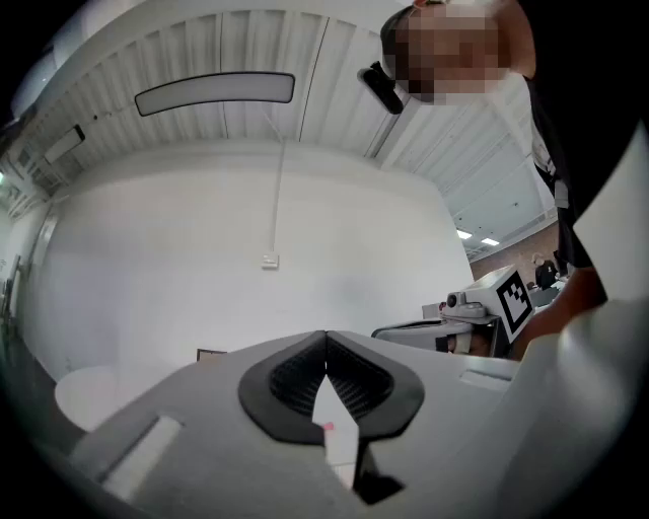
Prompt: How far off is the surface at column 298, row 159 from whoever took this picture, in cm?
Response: I'd say 130.5 centimeters.

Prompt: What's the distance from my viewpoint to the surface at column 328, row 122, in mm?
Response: Roughly 1246 millimeters.

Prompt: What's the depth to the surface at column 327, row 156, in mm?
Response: That's 1432 millimeters.

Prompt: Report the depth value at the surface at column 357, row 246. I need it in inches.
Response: Somewhere near 42.7 inches.

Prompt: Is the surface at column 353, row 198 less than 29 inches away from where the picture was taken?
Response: No.

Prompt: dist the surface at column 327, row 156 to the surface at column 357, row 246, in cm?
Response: About 105.5 centimeters, straight-line.

